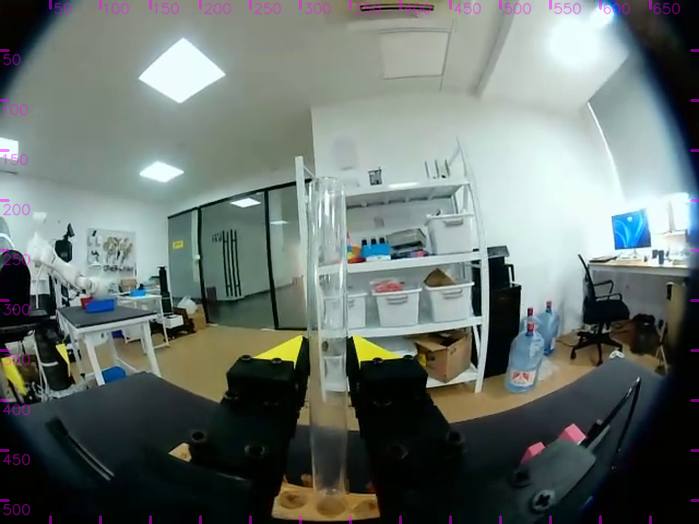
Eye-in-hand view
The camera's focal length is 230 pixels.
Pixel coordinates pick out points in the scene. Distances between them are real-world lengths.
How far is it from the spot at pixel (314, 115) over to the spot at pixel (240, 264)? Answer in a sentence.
The estimated distance from the spot at pixel (240, 264) to the spot at pixel (314, 115) is 2.65 metres.
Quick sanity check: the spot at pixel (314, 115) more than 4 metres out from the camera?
no
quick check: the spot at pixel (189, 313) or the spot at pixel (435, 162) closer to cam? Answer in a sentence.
In this photo, of the spot at pixel (189, 313) and the spot at pixel (435, 162), the one closer to the camera is the spot at pixel (435, 162).
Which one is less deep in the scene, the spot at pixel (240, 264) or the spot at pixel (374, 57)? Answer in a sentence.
Of the spot at pixel (374, 57) and the spot at pixel (240, 264), the one nearer the lens is the spot at pixel (374, 57).
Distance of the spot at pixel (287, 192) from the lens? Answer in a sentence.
The camera sees the spot at pixel (287, 192) at a depth of 3.43 metres.
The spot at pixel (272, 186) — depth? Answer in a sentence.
The distance from the camera to the spot at pixel (272, 186) comes out to 3.49 metres.
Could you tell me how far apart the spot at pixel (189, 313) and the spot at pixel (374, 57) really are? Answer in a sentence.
The direct distance between the spot at pixel (189, 313) and the spot at pixel (374, 57) works out to 4.28 metres.
